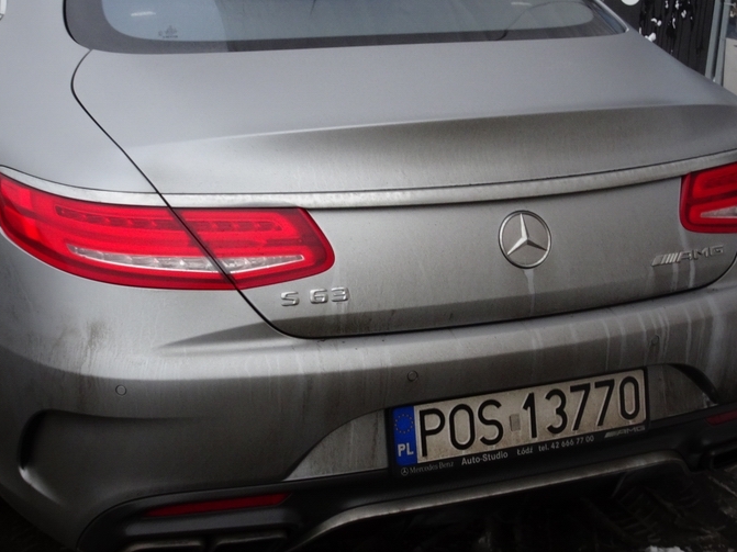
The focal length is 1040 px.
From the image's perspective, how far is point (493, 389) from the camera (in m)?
1.86

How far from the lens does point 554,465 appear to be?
1956 millimetres

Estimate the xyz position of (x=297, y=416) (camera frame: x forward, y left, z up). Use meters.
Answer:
(1.76, 0.12, -0.23)

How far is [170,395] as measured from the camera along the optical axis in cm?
172

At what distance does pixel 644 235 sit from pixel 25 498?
4.07 feet

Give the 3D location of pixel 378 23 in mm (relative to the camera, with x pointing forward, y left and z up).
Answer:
(2239, -22, 548)

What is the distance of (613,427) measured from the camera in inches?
77.7

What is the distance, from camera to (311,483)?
1.82 meters

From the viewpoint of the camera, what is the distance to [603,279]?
74.8 inches

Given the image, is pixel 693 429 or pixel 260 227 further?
pixel 693 429

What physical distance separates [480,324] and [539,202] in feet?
0.79

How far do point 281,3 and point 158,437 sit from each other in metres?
1.00

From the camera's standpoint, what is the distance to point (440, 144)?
1.80 meters

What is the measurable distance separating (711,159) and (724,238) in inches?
6.2

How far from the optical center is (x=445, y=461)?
187 cm

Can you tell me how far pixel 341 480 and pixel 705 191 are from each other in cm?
89

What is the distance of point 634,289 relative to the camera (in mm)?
1939

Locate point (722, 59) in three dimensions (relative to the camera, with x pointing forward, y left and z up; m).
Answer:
(5.37, -1.84, 1.13)

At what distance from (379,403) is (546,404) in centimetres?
33

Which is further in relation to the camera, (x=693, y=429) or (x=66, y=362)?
(x=693, y=429)
